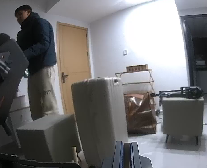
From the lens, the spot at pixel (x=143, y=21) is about two hundred forty-nine centimetres away.
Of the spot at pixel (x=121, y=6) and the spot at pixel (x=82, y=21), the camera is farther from the spot at pixel (x=82, y=21).
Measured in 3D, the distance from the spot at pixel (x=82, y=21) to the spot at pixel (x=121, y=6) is one hundred two centimetres.
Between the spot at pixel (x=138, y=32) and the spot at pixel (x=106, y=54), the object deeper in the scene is the spot at pixel (x=106, y=54).
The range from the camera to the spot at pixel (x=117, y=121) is one hundred one centimetres.
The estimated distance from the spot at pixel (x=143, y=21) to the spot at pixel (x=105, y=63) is one hundred twenty-two centimetres.
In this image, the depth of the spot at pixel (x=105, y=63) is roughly three hundred five centimetres.
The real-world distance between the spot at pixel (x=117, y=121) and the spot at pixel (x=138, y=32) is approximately two hundred thirteen centimetres.
